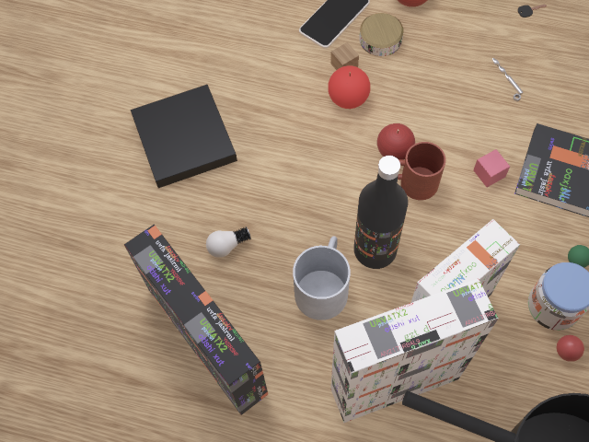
Measured from the camera, the ball at column 570, row 348 is 127 centimeters away.
Straight-line distance, the bottle at column 380, row 216 to the spot at column 190, row 160: 41 centimeters.
The bottle at column 380, row 216 lies at roughly 121 centimeters from the camera.
The photo places the mug at column 321, row 281 at a depth of 137 centimeters.
